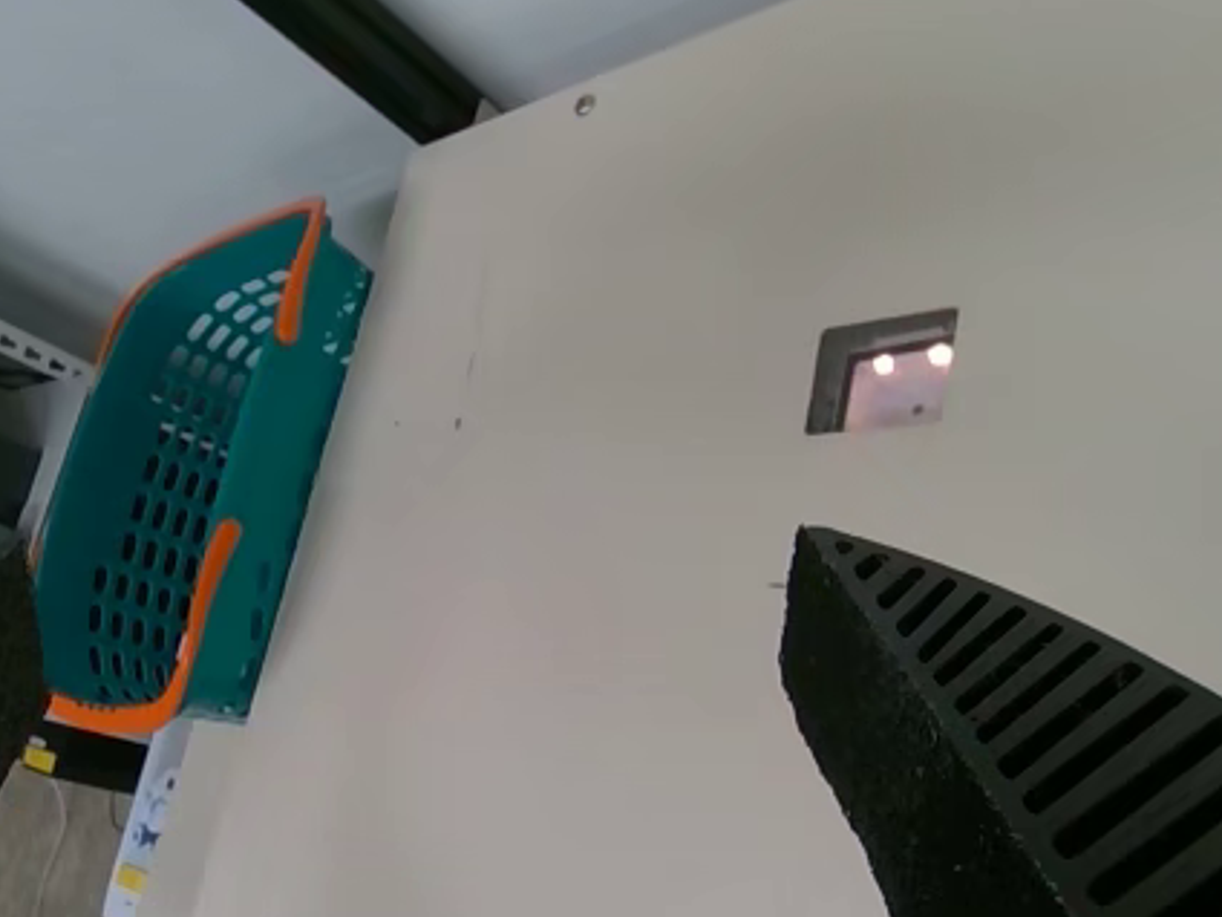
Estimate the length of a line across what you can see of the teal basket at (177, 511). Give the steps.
True span ≈ 39.5 cm
Edges: (113, 733), (260, 220)
Span in the image = √((260 - 113)² + (733 - 220)²) = 534 px
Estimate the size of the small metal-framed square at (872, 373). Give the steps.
True span ≈ 5.9 cm
Edges: (814, 380), (951, 365)
Span in the image = √((951 - 814)² + (380 - 365)²) = 138 px
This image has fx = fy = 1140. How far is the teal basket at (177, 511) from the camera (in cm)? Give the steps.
Distance = focal length × true span / span in the image = 1140 × 39.5 / 534 = 84.3 cm
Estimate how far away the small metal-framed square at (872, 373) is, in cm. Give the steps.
Distance = focal length × true span / span in the image = 1140 × 5.9 / 138 = 48.7 cm
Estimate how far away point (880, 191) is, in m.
0.504
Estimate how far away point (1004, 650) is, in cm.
9.0
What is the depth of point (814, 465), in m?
0.483
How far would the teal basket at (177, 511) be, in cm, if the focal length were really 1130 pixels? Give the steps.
Distance = focal length × true span / span in the image = 1130 × 39.5 / 534 = 83.6 cm
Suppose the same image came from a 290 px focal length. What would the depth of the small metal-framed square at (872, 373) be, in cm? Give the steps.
Distance = focal length × true span / span in the image = 290 × 5.9 / 138 = 12.4 cm
